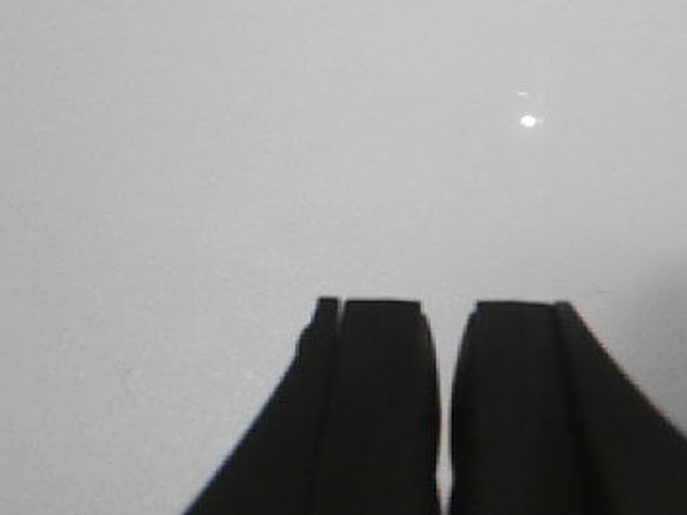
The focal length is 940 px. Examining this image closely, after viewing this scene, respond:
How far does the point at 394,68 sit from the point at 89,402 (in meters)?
0.265

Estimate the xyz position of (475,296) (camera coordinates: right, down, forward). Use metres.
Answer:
(0.058, 0.017, 0.420)

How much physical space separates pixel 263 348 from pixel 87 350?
0.069m

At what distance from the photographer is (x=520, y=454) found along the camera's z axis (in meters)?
0.089

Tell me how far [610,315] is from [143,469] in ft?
0.653

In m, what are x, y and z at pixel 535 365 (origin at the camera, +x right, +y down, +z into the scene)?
(0.020, 0.011, 0.101)

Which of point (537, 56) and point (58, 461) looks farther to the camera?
point (537, 56)

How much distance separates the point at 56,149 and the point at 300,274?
15.3 centimetres

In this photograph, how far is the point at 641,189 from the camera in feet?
1.544

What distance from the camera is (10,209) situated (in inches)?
18.19

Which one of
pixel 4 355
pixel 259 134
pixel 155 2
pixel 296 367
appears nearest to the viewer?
pixel 296 367

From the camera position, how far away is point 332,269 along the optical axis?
1.419ft

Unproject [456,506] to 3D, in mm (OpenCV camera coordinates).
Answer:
(10, 22, 86)

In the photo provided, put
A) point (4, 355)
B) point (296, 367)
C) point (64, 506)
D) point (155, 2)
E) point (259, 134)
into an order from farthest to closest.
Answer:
point (155, 2), point (259, 134), point (4, 355), point (64, 506), point (296, 367)

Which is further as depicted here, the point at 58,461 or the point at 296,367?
the point at 58,461

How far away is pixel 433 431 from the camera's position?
0.301 feet

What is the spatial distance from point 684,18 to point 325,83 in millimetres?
249

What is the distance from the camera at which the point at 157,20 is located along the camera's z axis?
584 millimetres

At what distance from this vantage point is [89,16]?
58.6 cm

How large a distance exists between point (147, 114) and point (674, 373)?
0.300 meters

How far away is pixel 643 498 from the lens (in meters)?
0.074

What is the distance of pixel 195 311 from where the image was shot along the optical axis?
41.6 cm

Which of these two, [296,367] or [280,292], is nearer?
[296,367]
